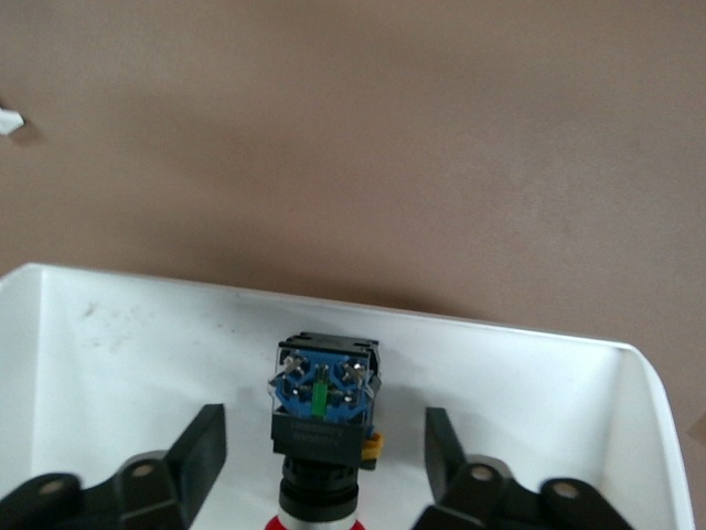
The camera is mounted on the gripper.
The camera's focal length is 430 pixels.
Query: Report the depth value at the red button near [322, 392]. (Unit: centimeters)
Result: 16.5 cm, roughly.
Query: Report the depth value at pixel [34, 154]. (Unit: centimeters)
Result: 35.6 cm, roughly.
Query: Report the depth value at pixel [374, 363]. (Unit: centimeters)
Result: 17.8 cm, roughly.
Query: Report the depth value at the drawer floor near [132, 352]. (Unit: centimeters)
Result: 21.4 cm, roughly.
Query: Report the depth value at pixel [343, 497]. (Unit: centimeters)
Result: 16.9 cm, roughly.
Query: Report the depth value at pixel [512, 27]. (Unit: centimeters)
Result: 28.7 cm, roughly.
